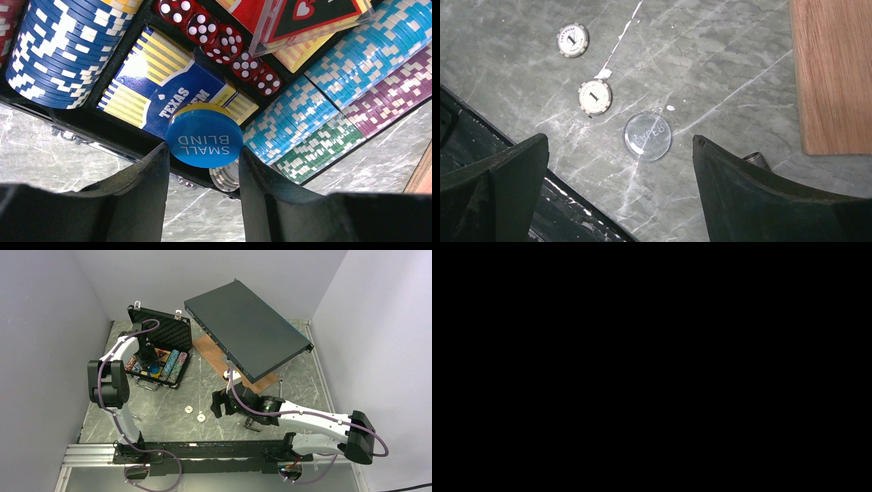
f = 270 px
Q: What is the forward (approach-axis) distance from the jaw tips to the wooden board seen at (836, 53)?
A: 9.2 centimetres more.
Q: Give the lateral move that would center the gripper on the wooden board seen at (836, 53).
A: Close to 17.6 centimetres to the right.
